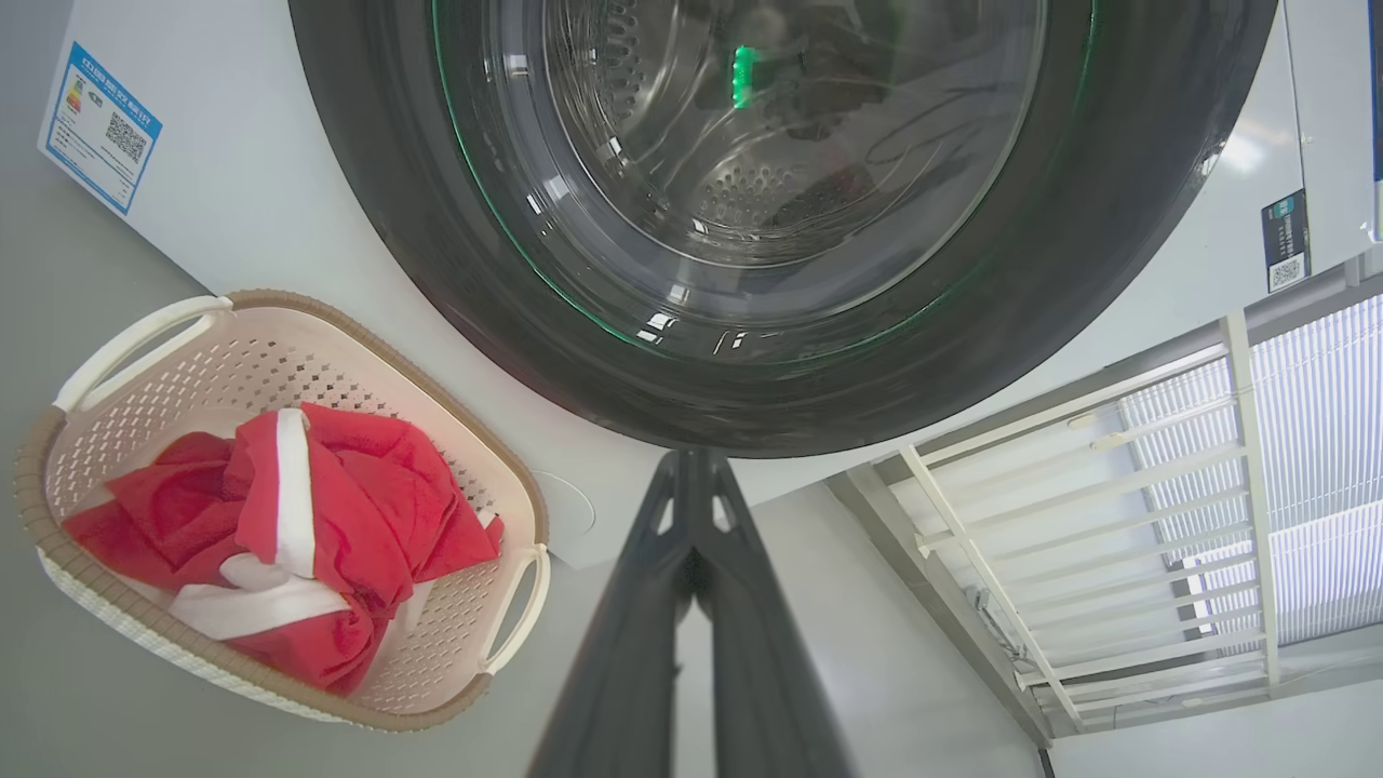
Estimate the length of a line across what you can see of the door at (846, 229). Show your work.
Real size ~ 49.1 cm
Endpoints: (375, 229), (1172, 229)
Apparent size = 1172 - 375 = 797 px
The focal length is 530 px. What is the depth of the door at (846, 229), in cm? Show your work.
Distance from the camera = focal length * real size / apparent size = 530 * 49.1 / 797 = 32.7 cm
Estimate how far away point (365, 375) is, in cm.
44.2
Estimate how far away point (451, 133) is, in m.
0.336
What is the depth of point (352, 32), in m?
0.285
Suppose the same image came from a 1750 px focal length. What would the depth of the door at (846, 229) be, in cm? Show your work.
Distance from the camera = focal length * real size / apparent size = 1750 * 49.1 / 797 = 107.8 cm
